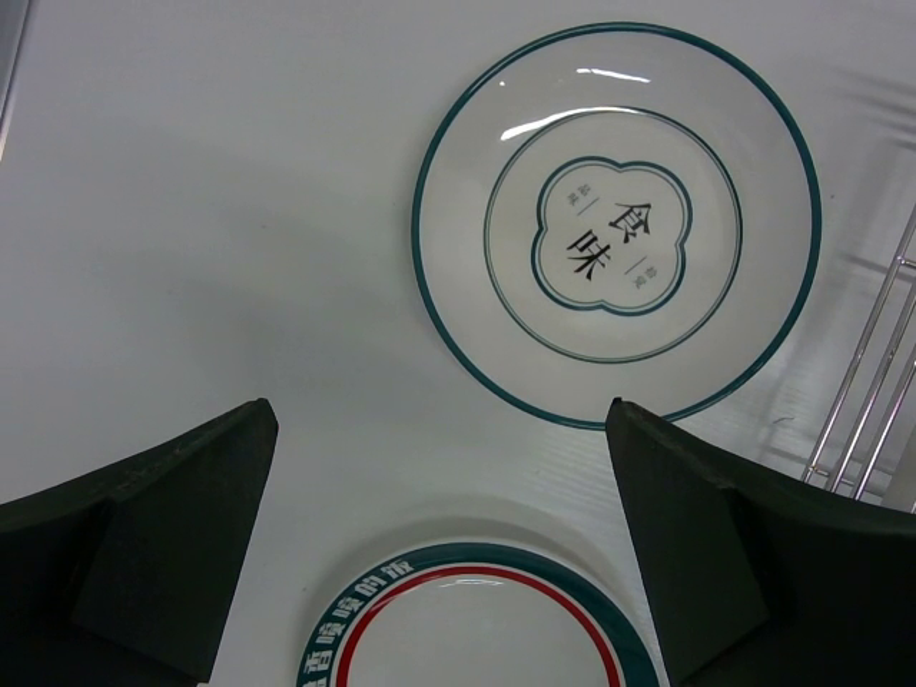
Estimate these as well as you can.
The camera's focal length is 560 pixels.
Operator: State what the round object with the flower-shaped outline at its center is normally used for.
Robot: It is normally used for serving or holding food.
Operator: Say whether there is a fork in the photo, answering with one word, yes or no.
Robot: No
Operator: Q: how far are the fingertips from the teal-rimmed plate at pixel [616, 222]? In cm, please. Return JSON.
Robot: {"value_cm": 18.6}
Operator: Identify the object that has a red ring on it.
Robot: It is a round plate, only partly in view.
